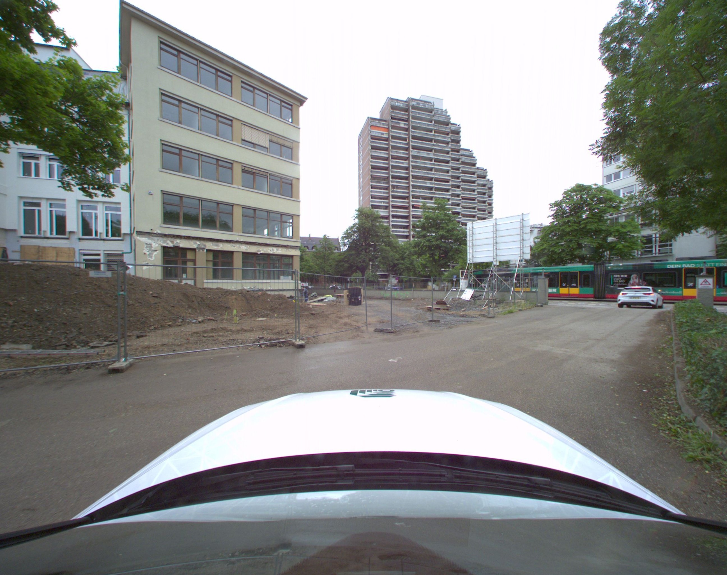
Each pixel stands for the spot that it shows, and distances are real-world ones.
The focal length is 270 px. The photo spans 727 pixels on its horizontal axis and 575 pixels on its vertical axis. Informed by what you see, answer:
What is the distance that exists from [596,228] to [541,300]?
18502 mm

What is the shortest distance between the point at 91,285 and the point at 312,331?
25.6 ft

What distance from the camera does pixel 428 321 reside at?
12.3 metres

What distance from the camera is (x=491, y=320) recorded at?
12514 millimetres

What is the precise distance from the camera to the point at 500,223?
2194 cm

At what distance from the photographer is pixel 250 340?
786 cm

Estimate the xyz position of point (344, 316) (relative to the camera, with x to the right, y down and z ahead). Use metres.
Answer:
(-1.25, 1.55, 13.85)

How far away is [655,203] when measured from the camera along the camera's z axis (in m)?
6.84

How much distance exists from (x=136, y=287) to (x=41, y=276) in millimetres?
2582

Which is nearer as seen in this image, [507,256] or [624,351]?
[624,351]

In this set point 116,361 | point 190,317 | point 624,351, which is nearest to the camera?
point 116,361

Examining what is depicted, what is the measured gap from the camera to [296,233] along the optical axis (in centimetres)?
2846

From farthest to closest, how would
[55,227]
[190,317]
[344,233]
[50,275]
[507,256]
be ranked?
[344,233]
[55,227]
[507,256]
[190,317]
[50,275]

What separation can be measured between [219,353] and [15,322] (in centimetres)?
617

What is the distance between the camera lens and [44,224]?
22.7 m

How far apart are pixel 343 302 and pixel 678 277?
26805mm

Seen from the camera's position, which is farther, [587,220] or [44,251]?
[587,220]

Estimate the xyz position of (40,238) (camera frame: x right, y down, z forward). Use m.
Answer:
(-27.55, -3.94, 22.81)

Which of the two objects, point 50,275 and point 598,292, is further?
point 598,292

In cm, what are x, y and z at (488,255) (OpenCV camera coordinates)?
(999, -248, 2264)

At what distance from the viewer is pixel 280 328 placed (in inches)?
407

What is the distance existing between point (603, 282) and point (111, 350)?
32.2 meters

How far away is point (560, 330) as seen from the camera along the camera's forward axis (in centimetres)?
931
